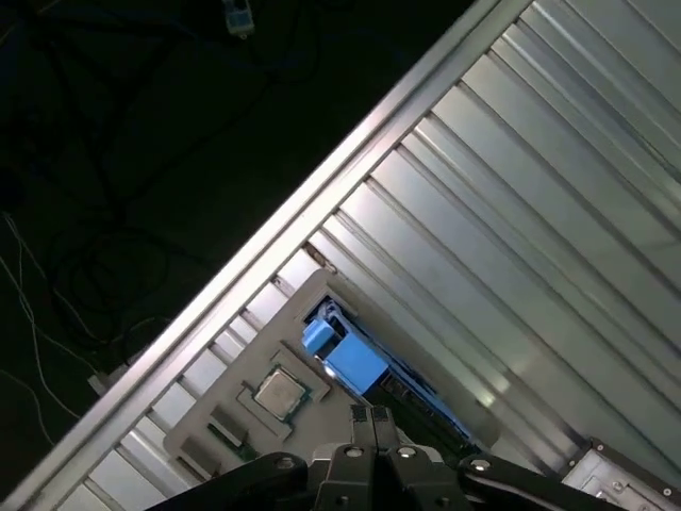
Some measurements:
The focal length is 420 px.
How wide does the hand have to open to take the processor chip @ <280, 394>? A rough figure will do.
4 cm
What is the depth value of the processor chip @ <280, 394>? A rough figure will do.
35 cm
